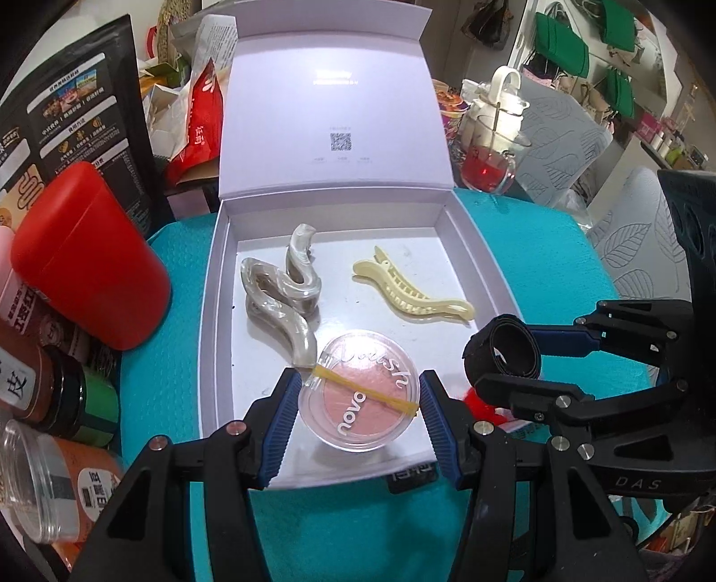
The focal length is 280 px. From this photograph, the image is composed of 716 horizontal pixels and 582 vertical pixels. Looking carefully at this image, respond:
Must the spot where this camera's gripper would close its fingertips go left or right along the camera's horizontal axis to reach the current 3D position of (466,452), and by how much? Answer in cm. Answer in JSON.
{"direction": "right", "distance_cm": 3.4}

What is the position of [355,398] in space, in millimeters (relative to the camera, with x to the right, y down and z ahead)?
(0, 41, 113)

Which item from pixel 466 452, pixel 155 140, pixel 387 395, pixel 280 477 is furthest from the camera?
pixel 155 140

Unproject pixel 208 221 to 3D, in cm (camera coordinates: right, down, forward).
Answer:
(-16.4, -9.0, 26.4)

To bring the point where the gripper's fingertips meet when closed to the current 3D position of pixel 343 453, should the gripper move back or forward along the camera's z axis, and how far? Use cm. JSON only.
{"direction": "forward", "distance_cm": 4.4}

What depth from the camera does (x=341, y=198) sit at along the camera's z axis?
0.240m

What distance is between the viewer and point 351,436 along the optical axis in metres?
0.107

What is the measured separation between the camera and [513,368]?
0.425 feet

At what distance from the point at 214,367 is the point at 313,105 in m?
0.244

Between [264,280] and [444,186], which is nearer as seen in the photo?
[264,280]

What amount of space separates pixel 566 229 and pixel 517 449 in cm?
41.6

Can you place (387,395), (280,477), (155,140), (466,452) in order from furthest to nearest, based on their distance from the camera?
1. (155,140)
2. (280,477)
3. (387,395)
4. (466,452)

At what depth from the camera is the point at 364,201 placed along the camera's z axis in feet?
0.813

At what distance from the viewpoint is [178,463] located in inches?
2.38

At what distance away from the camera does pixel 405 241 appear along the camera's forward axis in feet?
0.915

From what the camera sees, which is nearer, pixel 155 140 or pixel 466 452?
pixel 466 452

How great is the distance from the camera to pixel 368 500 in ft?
0.522

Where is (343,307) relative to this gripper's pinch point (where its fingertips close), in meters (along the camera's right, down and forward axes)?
(-0.011, -0.031, 0.103)

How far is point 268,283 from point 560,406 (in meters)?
0.194

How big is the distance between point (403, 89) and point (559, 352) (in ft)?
0.933

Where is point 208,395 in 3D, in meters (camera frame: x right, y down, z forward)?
(-0.090, 0.056, 0.144)

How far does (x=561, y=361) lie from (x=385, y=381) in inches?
9.23

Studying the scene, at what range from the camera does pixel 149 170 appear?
0.198 metres

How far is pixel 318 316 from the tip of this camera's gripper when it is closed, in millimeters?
103

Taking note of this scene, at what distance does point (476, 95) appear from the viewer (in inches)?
14.39

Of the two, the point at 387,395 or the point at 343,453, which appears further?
the point at 343,453

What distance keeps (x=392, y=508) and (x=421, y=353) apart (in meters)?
0.127
